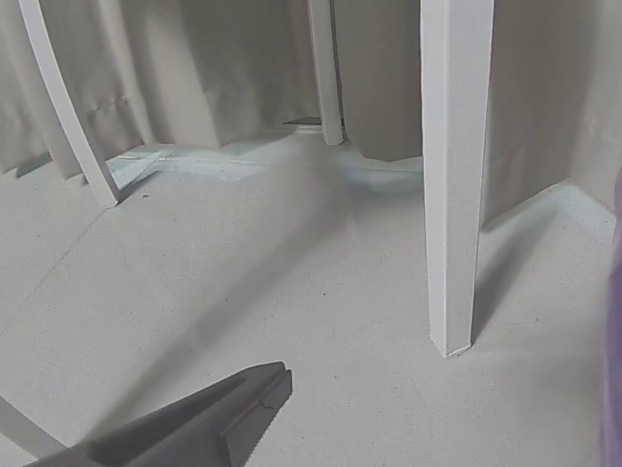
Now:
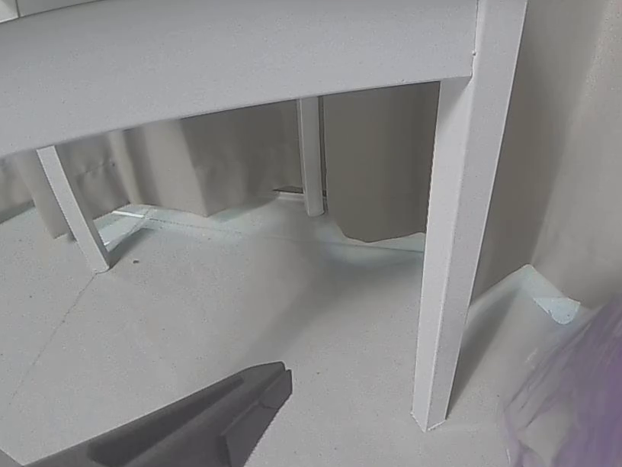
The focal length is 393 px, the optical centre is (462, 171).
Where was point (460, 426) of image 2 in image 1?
[488, 354]
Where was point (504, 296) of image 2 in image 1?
[540, 216]
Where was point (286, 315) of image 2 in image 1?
[295, 236]
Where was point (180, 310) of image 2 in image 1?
[184, 239]
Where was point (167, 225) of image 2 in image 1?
[180, 162]
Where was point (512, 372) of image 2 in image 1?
[554, 291]
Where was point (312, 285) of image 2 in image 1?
[325, 207]
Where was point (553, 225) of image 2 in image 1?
[595, 124]
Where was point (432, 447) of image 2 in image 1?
[455, 377]
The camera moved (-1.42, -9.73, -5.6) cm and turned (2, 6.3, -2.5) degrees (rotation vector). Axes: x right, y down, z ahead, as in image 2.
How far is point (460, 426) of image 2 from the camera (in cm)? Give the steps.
In image 1: (488, 354)
Lens distortion: too large to triangulate
Depth: about 34.8 cm
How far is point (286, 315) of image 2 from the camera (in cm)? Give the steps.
In image 1: (295, 236)
Lens distortion: too large to triangulate
Depth: about 42.9 cm
